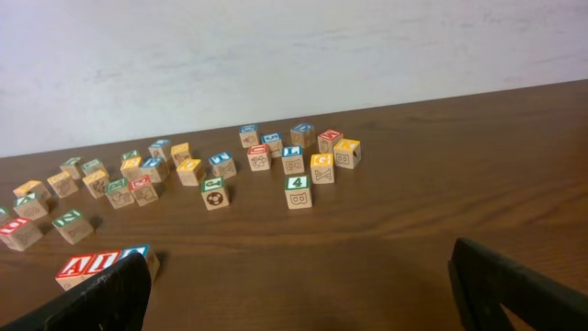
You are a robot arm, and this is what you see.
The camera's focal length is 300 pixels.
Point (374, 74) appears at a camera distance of 57.5 centimetres.
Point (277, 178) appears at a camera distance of 44.2 centimetres.
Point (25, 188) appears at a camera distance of 47.6 centimetres.
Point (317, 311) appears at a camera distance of 25.8 centimetres.
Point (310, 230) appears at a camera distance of 34.3 centimetres.
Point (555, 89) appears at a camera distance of 55.3 centimetres.
